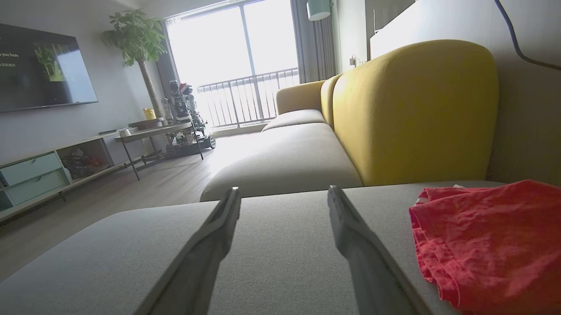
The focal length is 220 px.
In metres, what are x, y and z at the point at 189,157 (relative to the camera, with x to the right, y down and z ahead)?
(-1.207, -0.228, 2.834)

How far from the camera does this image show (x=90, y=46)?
8.382 feet

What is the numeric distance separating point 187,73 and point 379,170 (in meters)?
4.40

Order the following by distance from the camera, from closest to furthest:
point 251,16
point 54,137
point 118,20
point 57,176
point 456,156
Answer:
point 456,156
point 57,176
point 54,137
point 118,20
point 251,16

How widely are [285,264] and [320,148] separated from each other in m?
0.69

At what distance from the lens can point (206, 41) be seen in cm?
380.1

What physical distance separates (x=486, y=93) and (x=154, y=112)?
3591 mm

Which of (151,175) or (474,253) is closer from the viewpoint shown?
(474,253)

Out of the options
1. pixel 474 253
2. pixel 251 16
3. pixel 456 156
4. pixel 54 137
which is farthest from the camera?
pixel 251 16

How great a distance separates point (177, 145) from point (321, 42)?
2748mm

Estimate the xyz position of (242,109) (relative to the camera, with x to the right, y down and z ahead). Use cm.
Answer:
(-74.2, -126.1, 414.0)

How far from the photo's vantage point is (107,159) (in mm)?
2310

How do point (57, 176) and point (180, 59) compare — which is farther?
point (180, 59)

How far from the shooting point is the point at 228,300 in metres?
0.27

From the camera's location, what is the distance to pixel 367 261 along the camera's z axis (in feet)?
0.23

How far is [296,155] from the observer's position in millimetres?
878

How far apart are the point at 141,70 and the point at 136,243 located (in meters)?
3.68

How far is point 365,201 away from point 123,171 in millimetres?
3184

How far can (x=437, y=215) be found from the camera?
28.3 centimetres

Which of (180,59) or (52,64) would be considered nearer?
(52,64)

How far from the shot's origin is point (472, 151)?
1.804 ft

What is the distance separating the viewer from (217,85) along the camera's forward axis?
4.03m

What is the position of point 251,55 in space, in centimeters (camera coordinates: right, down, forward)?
(-51.9, -212.0, 378.6)
